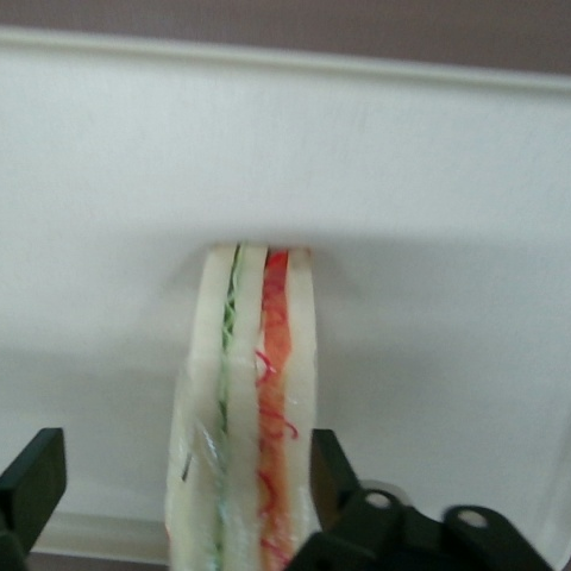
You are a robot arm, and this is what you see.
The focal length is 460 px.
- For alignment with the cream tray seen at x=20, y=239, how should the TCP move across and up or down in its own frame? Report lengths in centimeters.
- left: 8.7 centimetres / up: 6.7 centimetres
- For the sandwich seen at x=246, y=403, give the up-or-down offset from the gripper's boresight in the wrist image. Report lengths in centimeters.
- up: 1.4 centimetres
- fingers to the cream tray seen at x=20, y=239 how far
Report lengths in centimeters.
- 13.1 centimetres
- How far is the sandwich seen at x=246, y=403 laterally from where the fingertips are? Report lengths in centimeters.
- right: 1.9 centimetres
